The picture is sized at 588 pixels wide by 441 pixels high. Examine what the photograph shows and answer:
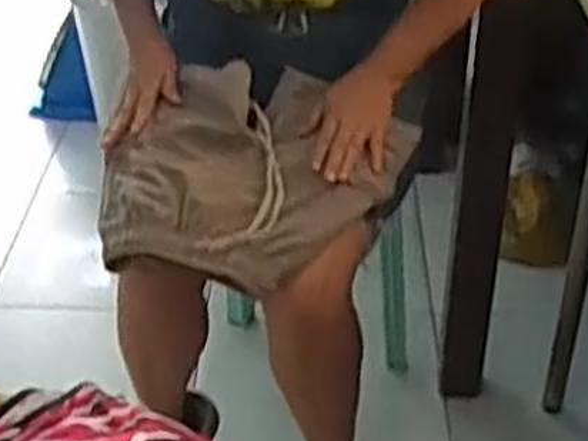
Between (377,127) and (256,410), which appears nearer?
(377,127)

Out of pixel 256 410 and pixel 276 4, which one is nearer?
pixel 276 4

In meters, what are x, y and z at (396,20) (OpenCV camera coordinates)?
(0.117, -0.227, 1.169)

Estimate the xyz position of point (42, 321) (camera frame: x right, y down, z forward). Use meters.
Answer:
(-0.445, 0.179, 1.784)

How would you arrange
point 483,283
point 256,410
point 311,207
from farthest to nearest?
point 256,410 > point 483,283 > point 311,207

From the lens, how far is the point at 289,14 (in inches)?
45.55

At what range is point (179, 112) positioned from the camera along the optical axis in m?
1.156

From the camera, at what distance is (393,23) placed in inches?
45.97

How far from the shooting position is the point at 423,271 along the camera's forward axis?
180.8 centimetres

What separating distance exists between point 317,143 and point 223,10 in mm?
215

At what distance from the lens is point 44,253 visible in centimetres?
187.5

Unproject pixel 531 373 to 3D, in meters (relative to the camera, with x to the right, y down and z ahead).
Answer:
(0.371, 0.238, 1.566)

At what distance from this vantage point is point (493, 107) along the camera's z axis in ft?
4.273

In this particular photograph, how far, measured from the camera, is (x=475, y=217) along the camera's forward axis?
4.545 ft

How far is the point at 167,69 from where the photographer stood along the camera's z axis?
3.883 ft

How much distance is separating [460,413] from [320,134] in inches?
25.88

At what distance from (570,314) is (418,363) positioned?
1.016 ft

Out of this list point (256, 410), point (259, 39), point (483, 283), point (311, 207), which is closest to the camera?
point (311, 207)

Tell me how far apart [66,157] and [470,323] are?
1035 millimetres

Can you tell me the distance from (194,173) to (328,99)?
0.177 m

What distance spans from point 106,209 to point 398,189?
32.5 cm

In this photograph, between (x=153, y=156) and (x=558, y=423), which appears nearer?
(x=153, y=156)

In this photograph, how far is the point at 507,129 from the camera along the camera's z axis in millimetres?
1322
